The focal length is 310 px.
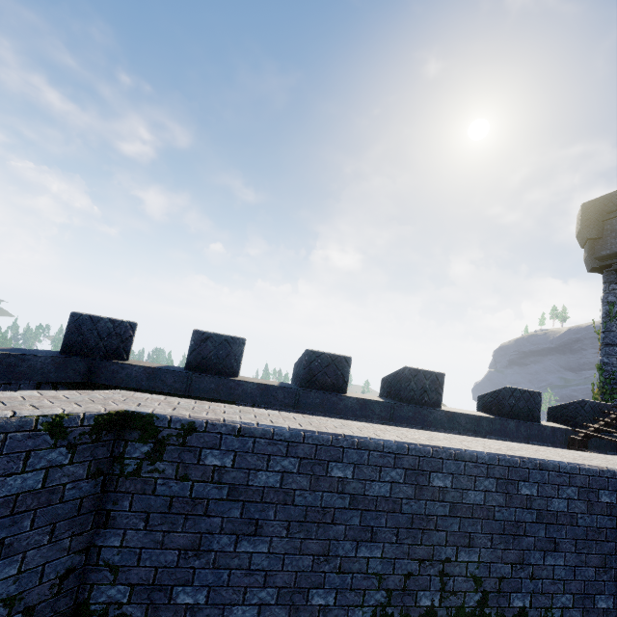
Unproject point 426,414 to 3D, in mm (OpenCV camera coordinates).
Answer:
(3323, 2970, 8680)

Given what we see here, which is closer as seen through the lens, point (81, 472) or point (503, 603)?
point (81, 472)

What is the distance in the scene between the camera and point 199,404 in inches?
173

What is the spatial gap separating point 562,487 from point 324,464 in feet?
12.6

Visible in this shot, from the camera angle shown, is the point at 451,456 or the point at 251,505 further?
the point at 451,456

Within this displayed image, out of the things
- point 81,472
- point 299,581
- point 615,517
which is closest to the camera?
point 81,472

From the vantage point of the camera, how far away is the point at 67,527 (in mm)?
3178

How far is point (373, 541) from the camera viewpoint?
13.2 ft

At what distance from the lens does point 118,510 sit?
346cm

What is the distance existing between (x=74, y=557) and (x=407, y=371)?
7.91m

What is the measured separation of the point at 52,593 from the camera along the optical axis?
310cm

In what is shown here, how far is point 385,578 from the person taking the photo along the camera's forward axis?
402cm

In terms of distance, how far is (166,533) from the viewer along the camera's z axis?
3535mm

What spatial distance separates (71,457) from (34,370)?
14.2 feet

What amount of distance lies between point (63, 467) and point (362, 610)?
3.95m

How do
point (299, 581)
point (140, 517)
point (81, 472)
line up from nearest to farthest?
point (81, 472) → point (140, 517) → point (299, 581)

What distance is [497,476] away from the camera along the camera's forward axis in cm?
451

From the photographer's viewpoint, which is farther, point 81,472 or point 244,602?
point 244,602

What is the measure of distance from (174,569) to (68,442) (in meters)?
1.89

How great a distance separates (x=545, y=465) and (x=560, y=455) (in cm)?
90

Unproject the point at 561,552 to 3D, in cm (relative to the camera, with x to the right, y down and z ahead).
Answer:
(378, 365, 461)

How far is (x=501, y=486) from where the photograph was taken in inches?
177

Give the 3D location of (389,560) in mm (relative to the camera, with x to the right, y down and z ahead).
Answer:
(1070, 3310, 4051)
